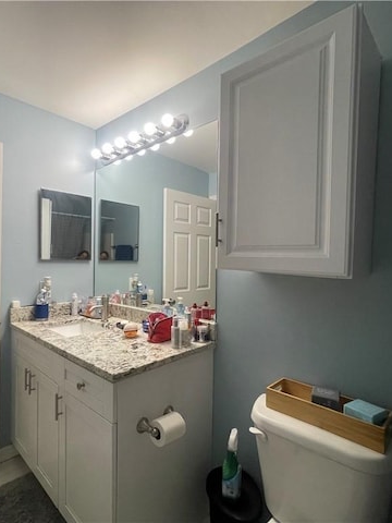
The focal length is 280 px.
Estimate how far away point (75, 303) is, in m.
2.027
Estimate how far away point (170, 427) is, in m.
1.042
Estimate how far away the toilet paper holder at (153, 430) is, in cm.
106.7
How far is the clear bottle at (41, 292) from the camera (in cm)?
190.7
